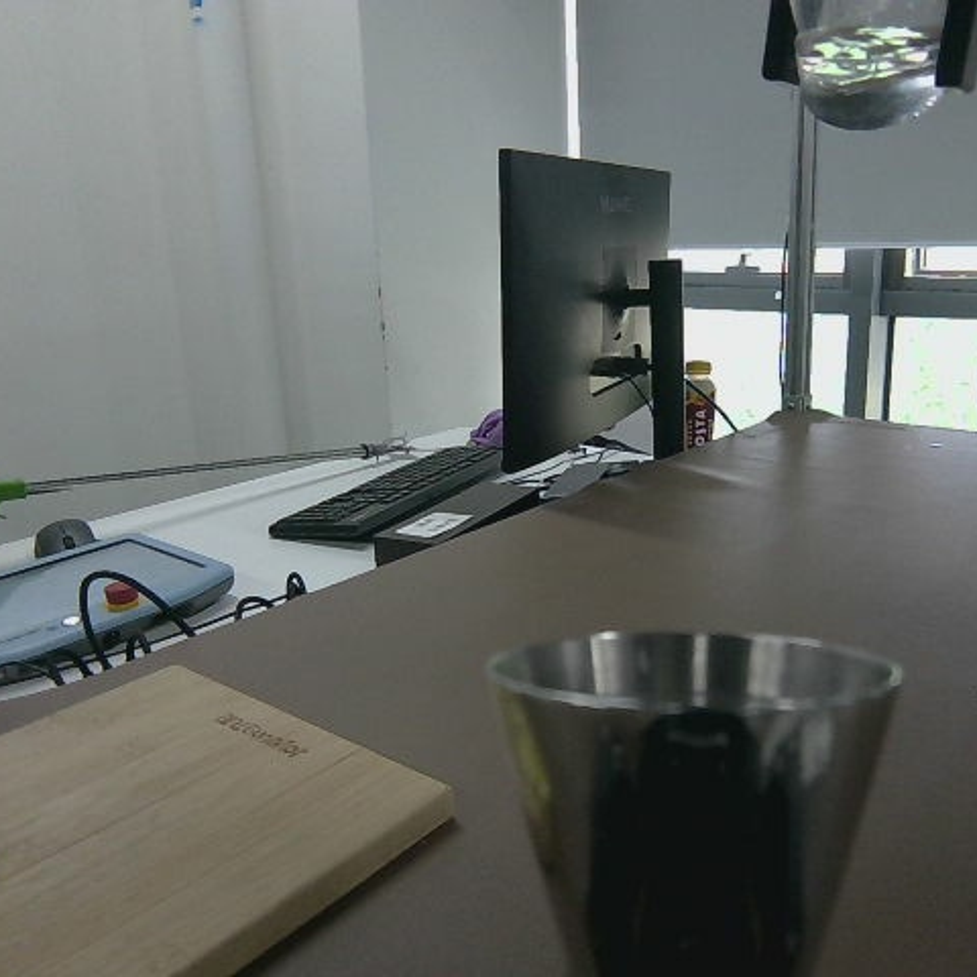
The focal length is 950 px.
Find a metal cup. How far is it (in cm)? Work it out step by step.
Location: (697, 764)
Edge pixels: (524, 805), (861, 805)
Apparent size = 861 - 524 = 337 px
True size ≈ 3.6 cm
Distance from the camera = focal length * true size / apparent size = 950 * 3.6 / 337 = 10.1 cm
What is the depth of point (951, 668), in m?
0.605
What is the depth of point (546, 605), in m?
0.719
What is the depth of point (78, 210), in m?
2.401
